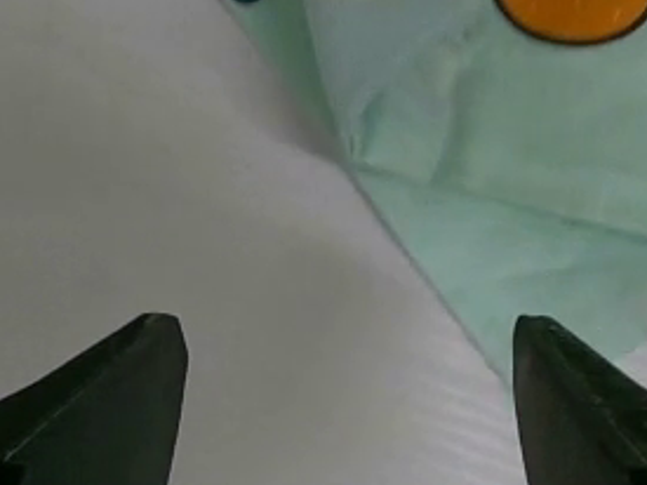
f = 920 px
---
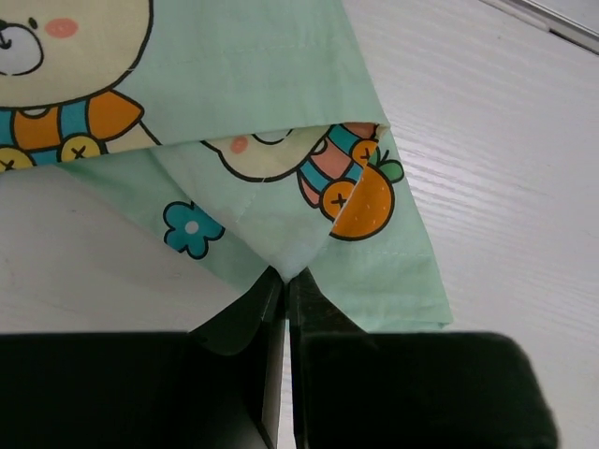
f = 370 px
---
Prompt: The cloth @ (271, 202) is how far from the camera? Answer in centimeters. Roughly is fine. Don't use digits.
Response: Fourteen centimetres.

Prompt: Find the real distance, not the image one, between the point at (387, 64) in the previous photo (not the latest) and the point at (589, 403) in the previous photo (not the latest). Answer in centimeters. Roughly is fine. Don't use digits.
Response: Nine centimetres.

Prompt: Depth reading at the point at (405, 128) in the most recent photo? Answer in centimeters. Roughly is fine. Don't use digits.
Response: Fourteen centimetres.

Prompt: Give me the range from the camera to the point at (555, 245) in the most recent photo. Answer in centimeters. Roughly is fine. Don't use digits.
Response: Sixteen centimetres.

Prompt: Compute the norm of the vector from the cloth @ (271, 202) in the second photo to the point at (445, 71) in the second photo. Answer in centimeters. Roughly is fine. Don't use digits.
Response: Nine centimetres.

